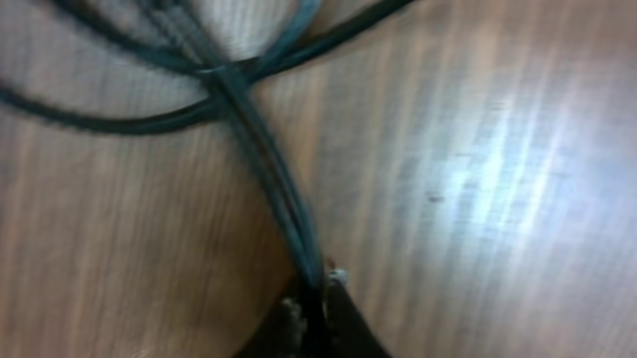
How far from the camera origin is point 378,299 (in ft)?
0.341

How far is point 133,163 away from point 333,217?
5.9 centimetres

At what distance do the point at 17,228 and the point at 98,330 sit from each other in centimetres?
3.9

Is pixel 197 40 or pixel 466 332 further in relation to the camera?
pixel 466 332

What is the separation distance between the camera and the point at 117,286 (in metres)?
0.099

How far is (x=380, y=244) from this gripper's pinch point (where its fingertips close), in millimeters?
24

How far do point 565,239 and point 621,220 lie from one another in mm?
18

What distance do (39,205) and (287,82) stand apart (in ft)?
0.262

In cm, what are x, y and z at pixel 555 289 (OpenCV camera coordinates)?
(7.8, 3.7, 10.6)

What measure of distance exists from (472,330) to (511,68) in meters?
0.084

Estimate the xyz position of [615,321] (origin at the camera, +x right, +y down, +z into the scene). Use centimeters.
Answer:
(10.1, 4.9, 11.0)

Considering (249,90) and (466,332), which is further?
(466,332)

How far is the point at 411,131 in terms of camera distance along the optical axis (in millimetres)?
92

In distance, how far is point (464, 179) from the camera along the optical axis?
9.6 centimetres

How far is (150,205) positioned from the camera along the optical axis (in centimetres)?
9.4

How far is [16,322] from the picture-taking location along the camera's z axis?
10.1 centimetres

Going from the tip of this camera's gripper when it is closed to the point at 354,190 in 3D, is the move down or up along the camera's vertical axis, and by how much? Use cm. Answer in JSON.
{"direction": "up", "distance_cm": 3.0}

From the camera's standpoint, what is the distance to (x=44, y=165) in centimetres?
9.0

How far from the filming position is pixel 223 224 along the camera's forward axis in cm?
9.6

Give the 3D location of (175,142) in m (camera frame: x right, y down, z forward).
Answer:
(-0.040, -0.010, 0.090)

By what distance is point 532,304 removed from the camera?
0.107m

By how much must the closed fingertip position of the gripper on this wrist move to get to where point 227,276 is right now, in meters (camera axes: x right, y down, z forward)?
(-0.028, -0.003, 0.005)

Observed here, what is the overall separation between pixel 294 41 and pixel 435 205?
2.44 inches

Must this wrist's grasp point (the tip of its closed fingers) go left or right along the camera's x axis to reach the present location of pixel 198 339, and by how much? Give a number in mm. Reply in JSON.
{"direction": "left", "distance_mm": 39}
